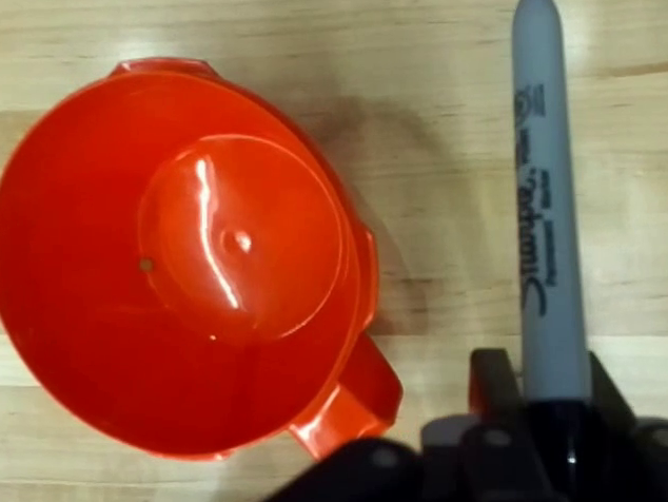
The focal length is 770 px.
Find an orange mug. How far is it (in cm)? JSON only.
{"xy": [184, 274], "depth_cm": 35.3}
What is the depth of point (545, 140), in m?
0.17
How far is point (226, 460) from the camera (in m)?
0.38
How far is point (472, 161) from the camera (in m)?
0.33
